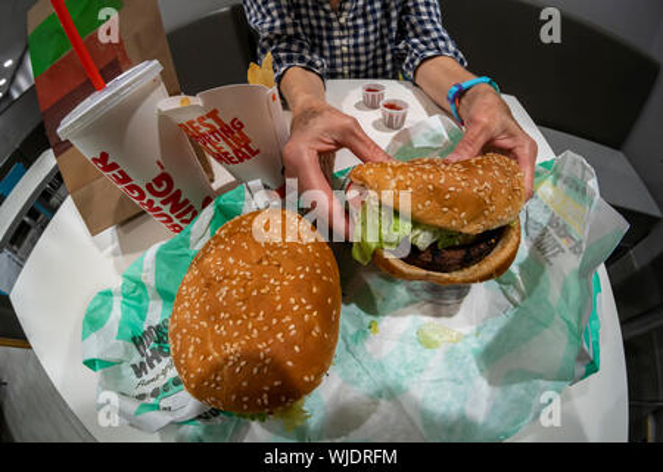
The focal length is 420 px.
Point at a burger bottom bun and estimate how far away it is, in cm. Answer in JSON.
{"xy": [466, 273], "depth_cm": 33.6}
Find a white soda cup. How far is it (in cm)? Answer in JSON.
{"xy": [140, 146], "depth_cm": 29.6}
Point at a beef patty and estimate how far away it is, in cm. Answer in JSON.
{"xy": [454, 254], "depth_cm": 34.6}
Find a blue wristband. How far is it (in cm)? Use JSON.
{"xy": [463, 89], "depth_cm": 45.3}
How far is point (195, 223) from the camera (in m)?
0.374
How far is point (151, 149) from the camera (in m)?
0.303
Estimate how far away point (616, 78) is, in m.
0.654
